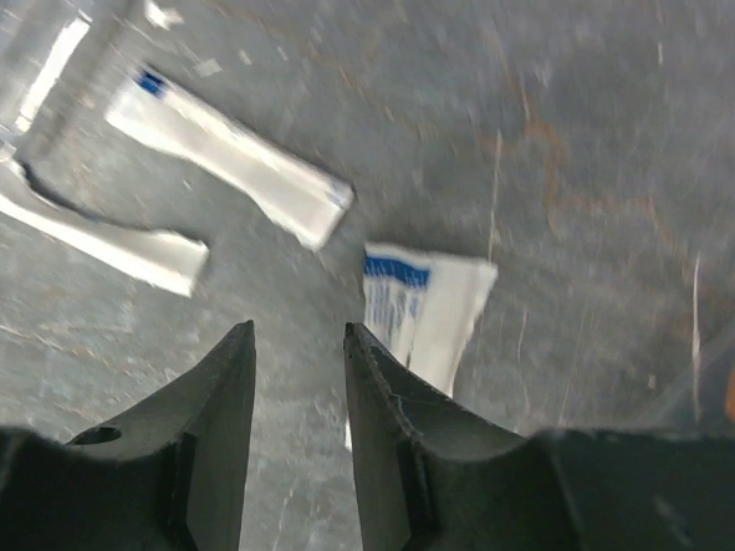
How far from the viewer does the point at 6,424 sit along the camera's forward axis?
20.5cm

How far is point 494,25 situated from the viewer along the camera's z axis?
0.595 ft

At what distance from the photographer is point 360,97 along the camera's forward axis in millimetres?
183

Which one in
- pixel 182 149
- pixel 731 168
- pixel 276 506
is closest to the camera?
pixel 182 149

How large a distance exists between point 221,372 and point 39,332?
13.8 cm

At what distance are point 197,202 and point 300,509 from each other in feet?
0.449

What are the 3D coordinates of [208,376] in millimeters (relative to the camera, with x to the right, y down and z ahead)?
(-30, 19, 98)

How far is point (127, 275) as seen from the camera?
0.632ft

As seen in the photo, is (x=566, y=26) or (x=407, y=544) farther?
(x=566, y=26)

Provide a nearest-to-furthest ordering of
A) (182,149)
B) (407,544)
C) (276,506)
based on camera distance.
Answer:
(407,544), (182,149), (276,506)

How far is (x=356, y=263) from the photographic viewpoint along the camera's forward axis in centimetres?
19.9

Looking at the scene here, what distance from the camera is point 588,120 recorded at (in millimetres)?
193

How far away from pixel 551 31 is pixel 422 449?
0.539 feet

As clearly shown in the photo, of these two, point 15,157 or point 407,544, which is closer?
point 407,544

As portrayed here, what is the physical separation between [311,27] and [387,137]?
0.144ft

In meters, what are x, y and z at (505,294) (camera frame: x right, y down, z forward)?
(0.051, 0.007, 0.209)

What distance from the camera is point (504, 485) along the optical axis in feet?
0.129

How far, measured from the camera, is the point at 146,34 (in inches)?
6.70

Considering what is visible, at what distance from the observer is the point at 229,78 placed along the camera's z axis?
0.581 ft

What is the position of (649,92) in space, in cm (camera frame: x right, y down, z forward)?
(9.4, -6.2, 19.3)

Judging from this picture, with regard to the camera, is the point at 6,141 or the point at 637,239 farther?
the point at 637,239

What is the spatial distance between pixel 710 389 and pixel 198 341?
20.2 centimetres

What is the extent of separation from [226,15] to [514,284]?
139mm
